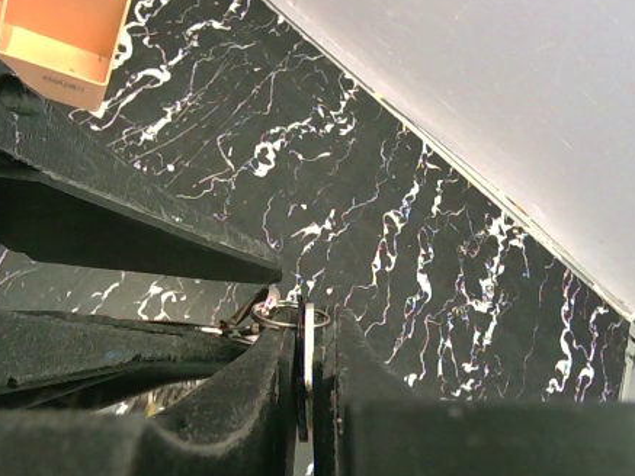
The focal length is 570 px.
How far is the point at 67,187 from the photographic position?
0.390 ft

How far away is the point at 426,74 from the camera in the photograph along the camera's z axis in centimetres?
68.3

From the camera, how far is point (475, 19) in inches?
24.06

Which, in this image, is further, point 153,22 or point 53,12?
point 153,22

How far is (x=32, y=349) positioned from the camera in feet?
0.35

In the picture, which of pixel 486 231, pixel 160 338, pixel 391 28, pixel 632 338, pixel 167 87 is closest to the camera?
pixel 160 338

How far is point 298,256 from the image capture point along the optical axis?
1.829 ft

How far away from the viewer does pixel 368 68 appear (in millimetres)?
699

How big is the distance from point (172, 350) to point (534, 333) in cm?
62.4

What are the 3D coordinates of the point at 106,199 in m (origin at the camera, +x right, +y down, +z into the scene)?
(-0.045, -0.008, 0.125)

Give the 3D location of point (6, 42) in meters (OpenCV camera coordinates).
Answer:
(-0.259, -0.163, 0.487)

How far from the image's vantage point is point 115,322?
0.409 feet

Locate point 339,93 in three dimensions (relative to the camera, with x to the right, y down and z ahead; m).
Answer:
(0.026, -0.168, 0.668)

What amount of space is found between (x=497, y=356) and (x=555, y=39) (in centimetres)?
34.8

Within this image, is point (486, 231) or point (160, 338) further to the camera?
point (486, 231)

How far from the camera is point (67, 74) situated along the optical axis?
0.47 metres

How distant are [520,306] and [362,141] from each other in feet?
0.91

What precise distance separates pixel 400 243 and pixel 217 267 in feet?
1.58

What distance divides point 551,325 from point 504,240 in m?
0.12

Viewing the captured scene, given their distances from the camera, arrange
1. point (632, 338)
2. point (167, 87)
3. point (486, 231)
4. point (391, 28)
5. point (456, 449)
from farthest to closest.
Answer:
point (632, 338)
point (486, 231)
point (391, 28)
point (167, 87)
point (456, 449)

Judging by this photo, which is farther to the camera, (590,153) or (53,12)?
(590,153)

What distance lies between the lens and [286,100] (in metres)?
0.62

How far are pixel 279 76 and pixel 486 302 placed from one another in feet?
1.14
